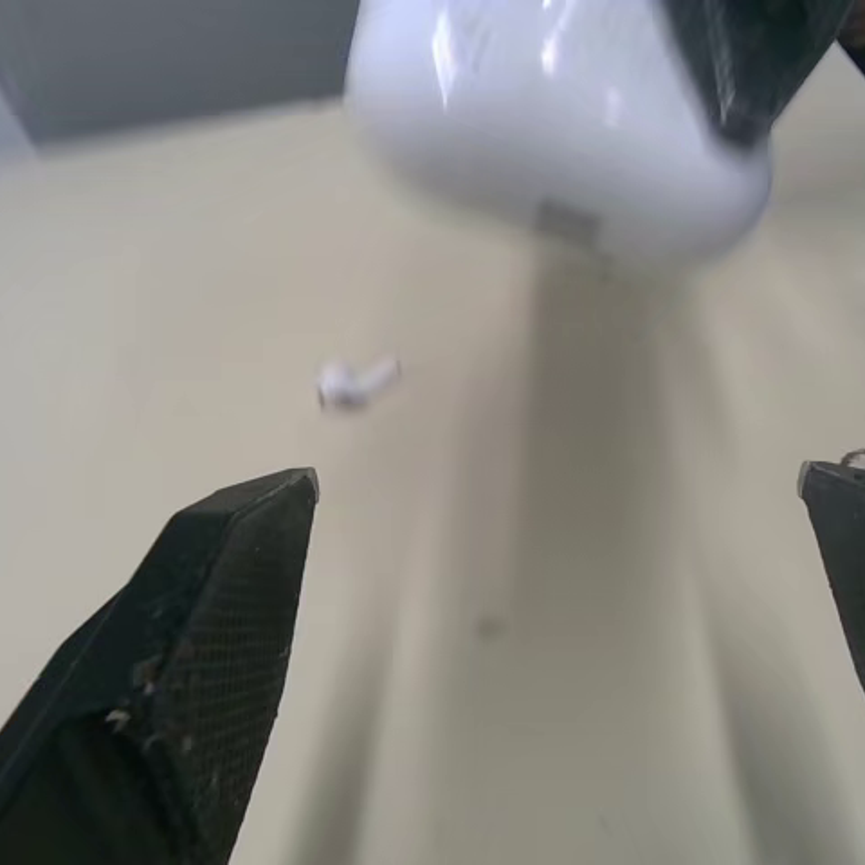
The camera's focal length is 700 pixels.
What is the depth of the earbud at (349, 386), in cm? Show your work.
Physical size: about 2.9 cm
Edge pixels: (316, 389), (391, 384)
Size in pixels = sqrt((391 - 316)^2 + (389 - 384)^2) = 75 px
Depth = focal length * physical size / size in pixels = 700 * 2.9 / 75 = 27.1 cm
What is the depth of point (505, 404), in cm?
23.7
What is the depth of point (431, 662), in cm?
16.9
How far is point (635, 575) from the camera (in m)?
0.176
